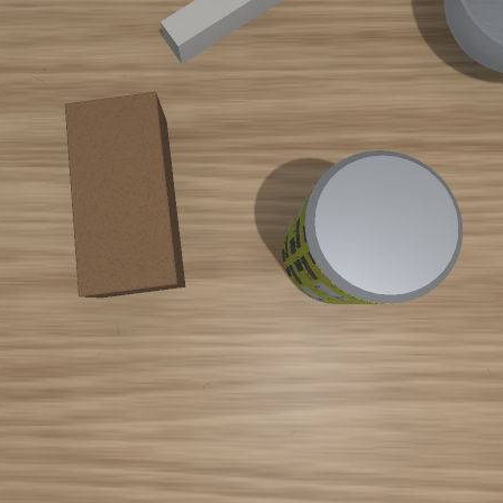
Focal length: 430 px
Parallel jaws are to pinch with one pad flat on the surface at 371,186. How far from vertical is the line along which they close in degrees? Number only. 0
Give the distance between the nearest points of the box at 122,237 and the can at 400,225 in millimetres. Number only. 71
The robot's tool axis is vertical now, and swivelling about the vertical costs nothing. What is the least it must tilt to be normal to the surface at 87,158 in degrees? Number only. 0
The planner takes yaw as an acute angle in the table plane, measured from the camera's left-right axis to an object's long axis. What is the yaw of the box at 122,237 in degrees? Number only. 82
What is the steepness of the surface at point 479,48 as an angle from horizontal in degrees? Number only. 77
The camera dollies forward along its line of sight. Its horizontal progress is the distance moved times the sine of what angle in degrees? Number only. 7
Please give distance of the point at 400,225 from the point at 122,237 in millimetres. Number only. 159
